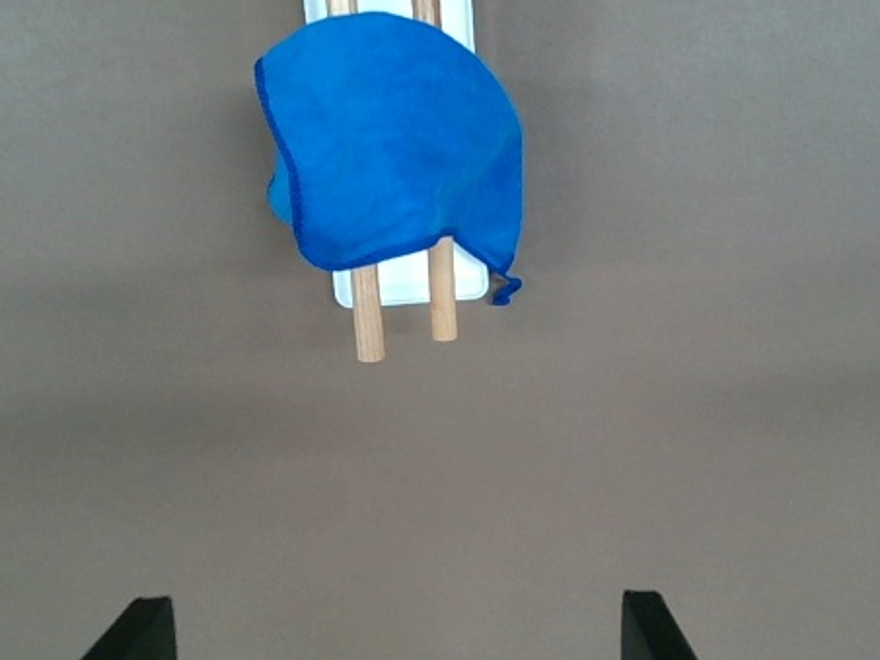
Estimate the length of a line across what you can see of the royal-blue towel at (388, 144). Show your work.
Physical span ~ 11.1 cm
Opposite edges: (388, 14), (388, 257)
Apparent span = 257 - 14 = 243 px
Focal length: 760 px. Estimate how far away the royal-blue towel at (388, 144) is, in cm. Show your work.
Depth = focal length * physical span / apparent span = 760 * 11.1 / 243 = 34.7 cm
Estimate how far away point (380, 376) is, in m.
0.541
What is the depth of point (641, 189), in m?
0.514
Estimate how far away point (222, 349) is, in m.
0.532
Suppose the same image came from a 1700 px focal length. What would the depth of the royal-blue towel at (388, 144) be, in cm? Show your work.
Depth = focal length * physical span / apparent span = 1700 * 11.1 / 243 = 77.7 cm
